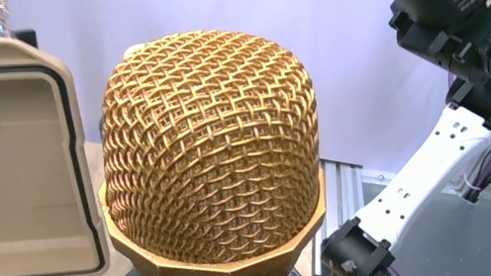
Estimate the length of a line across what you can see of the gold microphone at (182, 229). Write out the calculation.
Actual span ≈ 4.9 cm
Edge pixels: (108, 229), (316, 229)
Span in the image = 316 − 108 = 208 px
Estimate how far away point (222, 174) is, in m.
0.083
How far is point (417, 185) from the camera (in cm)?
51.6
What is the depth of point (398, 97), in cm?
72.6
